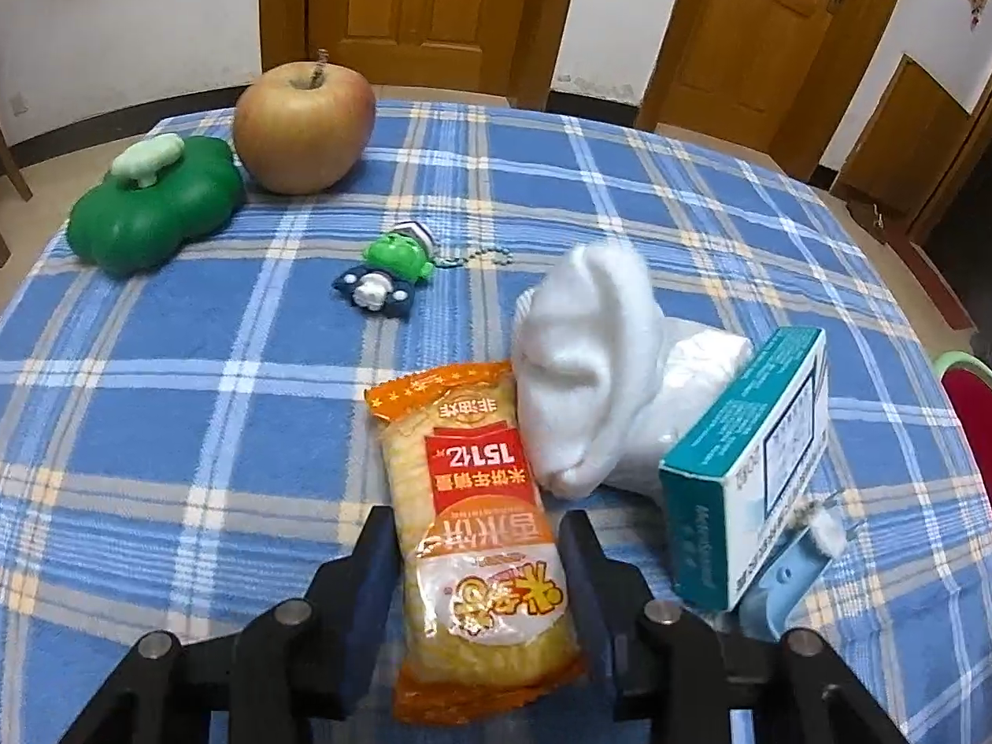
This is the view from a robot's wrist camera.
The table at pixel (137, 428) vs the white sock at pixel (594, 389), which is nearer the lens?
(A) the table
(B) the white sock
Answer: (B) the white sock
How far off is the teal box at pixel (751, 468) from the white sock at pixel (594, 389)?
(A) 9.4 centimetres
(B) 4.5 centimetres
Answer: (B) 4.5 centimetres
The orange snack pack at pixel (479, 538) width?
(A) 12.4 centimetres
(B) 3.6 centimetres
(C) 23.1 centimetres
(D) 6.7 centimetres
Answer: (B) 3.6 centimetres
